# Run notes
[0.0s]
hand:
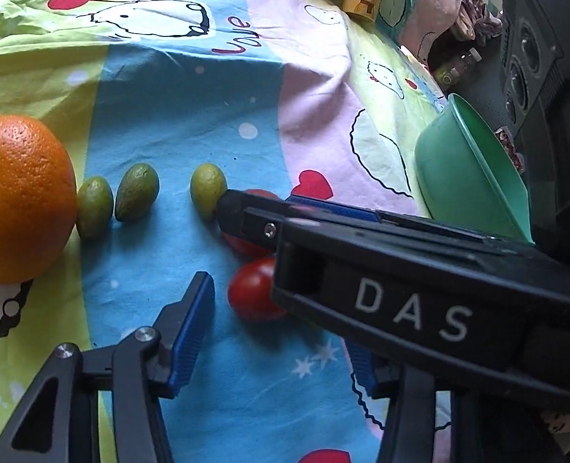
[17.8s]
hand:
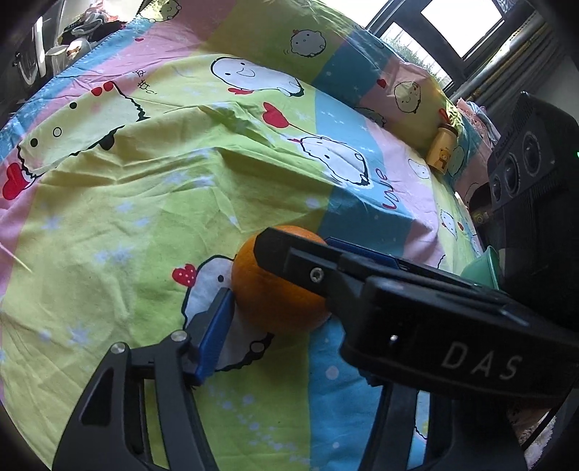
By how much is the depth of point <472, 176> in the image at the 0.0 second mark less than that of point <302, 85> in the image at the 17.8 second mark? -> 0.150 m.
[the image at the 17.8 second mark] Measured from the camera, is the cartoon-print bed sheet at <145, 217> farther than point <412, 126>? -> No.
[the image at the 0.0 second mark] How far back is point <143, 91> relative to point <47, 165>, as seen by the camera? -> Approximately 0.059 m.
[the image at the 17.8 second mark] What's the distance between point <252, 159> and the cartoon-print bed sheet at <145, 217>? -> Approximately 0.086 m.
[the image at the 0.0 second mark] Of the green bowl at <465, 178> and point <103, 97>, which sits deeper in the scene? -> The green bowl at <465, 178>.
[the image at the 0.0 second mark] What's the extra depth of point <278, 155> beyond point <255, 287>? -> Approximately 0.063 m.
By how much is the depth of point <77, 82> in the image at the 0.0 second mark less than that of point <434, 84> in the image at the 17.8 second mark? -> 0.285 m.
